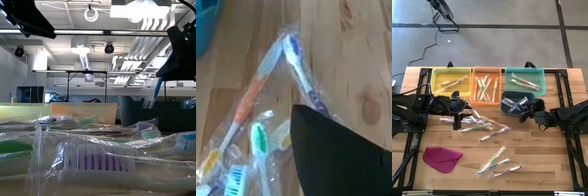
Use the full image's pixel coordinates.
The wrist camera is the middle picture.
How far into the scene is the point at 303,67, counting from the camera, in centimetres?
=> 36.5 centimetres.
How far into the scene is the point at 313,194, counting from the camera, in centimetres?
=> 9.4 centimetres.
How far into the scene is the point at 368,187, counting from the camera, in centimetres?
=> 6.9 centimetres.
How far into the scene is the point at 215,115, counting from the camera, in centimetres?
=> 33.1 centimetres.
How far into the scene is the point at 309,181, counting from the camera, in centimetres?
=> 9.5 centimetres.
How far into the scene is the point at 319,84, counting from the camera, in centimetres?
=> 36.4 centimetres.
